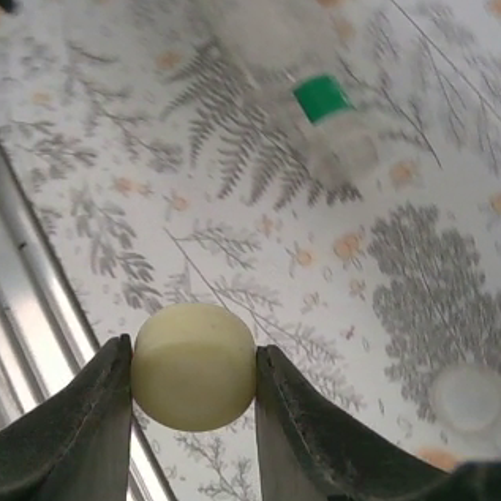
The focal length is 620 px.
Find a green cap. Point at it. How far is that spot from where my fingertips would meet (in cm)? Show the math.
Where the fingertips would meet: pixel (196, 355), depth ≈ 14.9 cm
Green cap: pixel (321, 97), depth ≈ 35.3 cm
Forward = object depth − fingertip depth = 35.3 − 14.9 = 20.4 cm
Right of the fingertips ≈ 6.9 cm
Down from the fingertips ≈ -12.1 cm
Distance = √(forward² + right² + down²) = √(20.4² + 6.9² + (-12.1)²) = 24.7 cm
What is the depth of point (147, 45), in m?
0.445
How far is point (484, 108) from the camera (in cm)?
38.7
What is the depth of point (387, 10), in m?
0.416
